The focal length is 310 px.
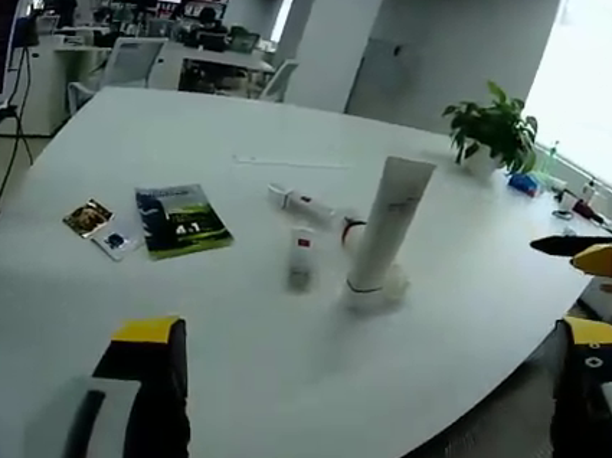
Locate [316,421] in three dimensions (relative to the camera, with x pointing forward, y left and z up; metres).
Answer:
(0.229, 0.001, -0.168)

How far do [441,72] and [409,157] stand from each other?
7.918 feet

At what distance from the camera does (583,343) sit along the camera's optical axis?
2.57 inches

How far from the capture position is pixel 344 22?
2.52 m

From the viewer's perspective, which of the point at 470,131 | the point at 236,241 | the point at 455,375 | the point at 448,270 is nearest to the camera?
the point at 455,375

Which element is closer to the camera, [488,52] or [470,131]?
[470,131]

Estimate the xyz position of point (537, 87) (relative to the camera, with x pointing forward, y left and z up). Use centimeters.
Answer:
(180.6, -191.8, 117.1)

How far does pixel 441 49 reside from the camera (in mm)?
2613

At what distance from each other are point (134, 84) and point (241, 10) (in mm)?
5078

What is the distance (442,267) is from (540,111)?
240.9 cm

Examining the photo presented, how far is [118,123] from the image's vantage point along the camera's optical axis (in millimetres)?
635

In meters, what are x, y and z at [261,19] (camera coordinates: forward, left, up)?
(5.323, 1.185, 4.306)

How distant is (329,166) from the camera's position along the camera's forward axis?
0.72 m

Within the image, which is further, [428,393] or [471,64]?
[471,64]

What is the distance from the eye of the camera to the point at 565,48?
1476mm

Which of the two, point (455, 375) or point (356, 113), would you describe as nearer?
point (455, 375)

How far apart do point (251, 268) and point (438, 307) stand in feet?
0.82

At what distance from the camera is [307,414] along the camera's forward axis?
234 millimetres

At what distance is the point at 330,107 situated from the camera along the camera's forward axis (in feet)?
10.07

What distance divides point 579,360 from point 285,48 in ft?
11.08

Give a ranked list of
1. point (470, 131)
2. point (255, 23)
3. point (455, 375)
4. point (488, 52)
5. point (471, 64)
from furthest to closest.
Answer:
point (255, 23) → point (471, 64) → point (488, 52) → point (470, 131) → point (455, 375)

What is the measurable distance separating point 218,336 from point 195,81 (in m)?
3.74

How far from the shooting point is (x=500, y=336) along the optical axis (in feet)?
1.12
